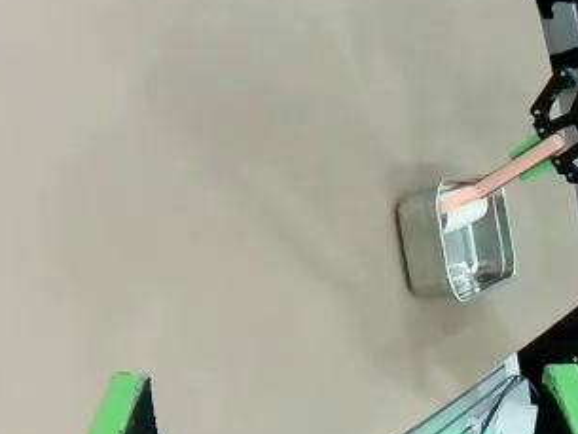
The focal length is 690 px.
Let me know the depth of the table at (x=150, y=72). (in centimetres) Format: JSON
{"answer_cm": 48.1}
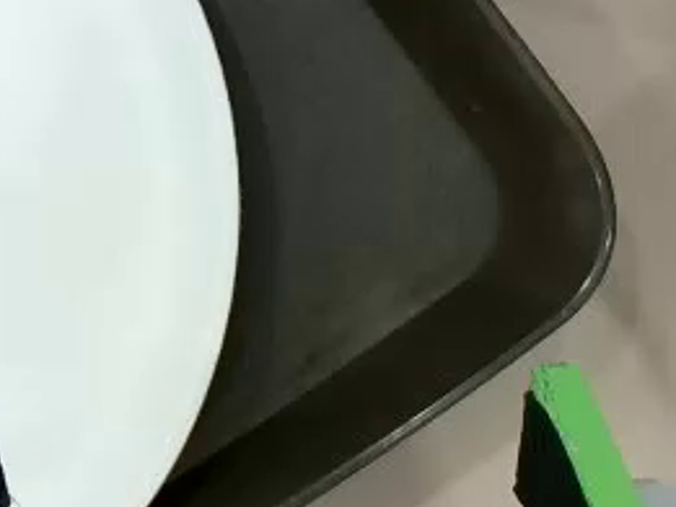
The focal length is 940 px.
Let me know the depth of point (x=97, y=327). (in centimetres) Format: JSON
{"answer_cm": 22.7}
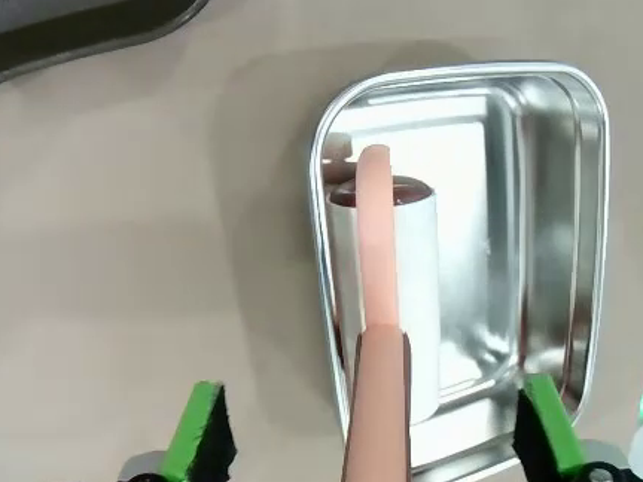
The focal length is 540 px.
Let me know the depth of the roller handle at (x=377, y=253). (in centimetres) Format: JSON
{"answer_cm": 16.8}
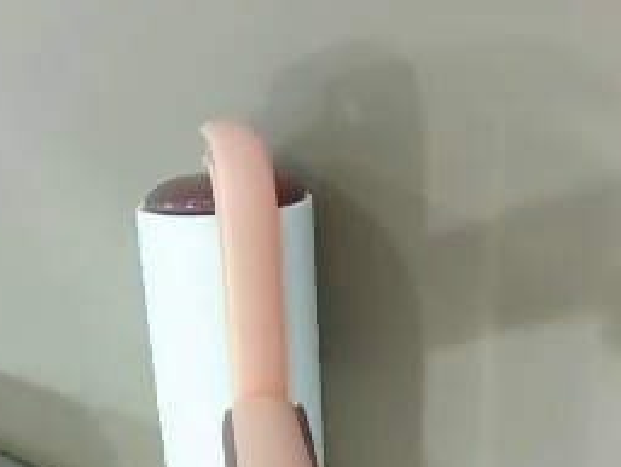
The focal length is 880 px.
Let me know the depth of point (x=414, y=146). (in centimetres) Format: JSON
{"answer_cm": 21.4}
